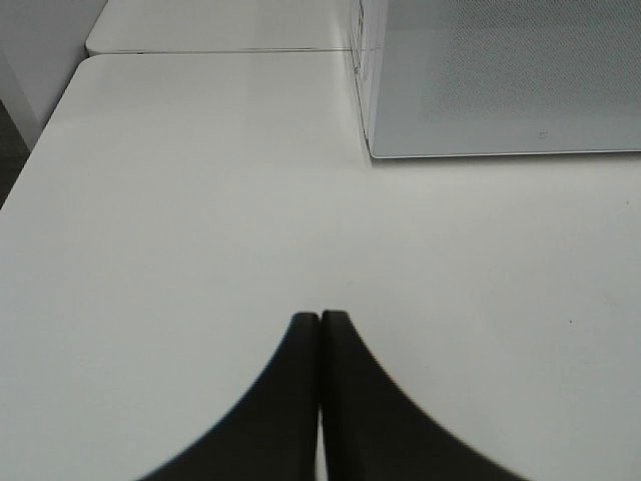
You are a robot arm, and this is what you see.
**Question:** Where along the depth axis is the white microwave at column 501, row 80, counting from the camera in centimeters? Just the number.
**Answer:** 45.6

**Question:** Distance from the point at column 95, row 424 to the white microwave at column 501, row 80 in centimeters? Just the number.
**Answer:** 43.5

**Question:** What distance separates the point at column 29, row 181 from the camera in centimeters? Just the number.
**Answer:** 52.0

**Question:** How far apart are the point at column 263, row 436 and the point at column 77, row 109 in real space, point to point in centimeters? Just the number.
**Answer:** 62.9

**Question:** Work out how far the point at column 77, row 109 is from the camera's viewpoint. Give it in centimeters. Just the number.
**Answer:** 60.6

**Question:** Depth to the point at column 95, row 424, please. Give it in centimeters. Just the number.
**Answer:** 35.0

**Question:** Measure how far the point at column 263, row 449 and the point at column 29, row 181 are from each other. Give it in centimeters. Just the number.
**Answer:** 54.6

